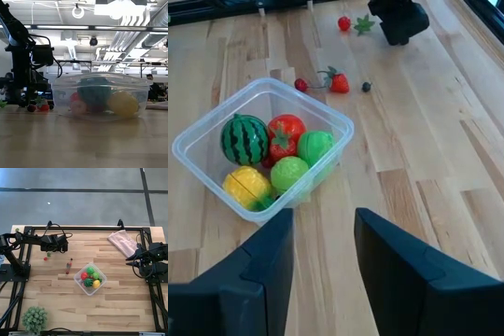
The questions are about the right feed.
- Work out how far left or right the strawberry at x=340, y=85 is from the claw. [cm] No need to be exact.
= 5 to the right
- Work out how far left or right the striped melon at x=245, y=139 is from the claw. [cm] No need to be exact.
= 8 to the left
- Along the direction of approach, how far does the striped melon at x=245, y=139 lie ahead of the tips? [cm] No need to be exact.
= 26
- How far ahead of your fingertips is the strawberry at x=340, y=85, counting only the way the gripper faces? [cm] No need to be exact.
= 42
